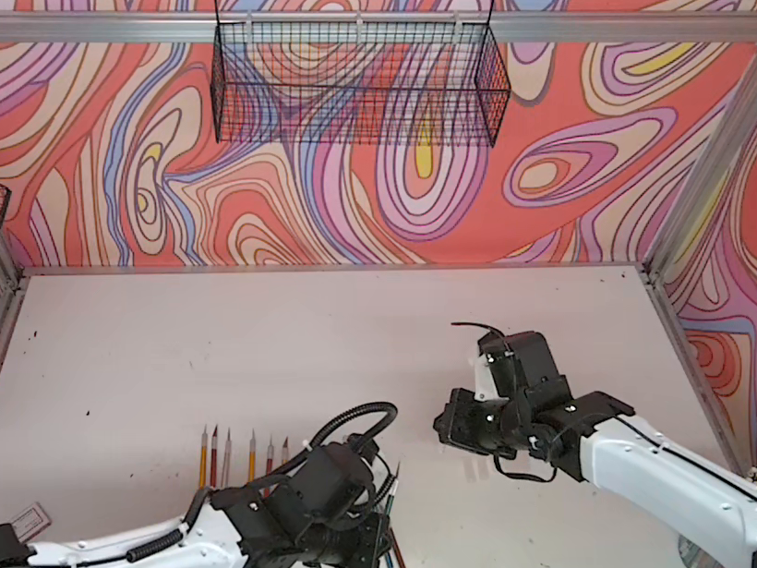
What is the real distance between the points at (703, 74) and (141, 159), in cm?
86.0
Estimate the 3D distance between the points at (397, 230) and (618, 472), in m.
0.702
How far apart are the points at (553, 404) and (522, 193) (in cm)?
57.1
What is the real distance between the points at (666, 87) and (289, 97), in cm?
56.5
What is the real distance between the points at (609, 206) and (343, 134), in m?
0.493
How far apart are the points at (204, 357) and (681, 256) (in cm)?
86.4
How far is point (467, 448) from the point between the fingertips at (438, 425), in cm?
10.0
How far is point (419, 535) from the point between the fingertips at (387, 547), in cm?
11.5
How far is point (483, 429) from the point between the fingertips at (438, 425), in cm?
13.1
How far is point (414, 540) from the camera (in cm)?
90.7
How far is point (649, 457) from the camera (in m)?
0.564
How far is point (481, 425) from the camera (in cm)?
77.1
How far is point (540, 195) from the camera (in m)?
1.162
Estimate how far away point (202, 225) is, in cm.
119.2
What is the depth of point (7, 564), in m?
0.464
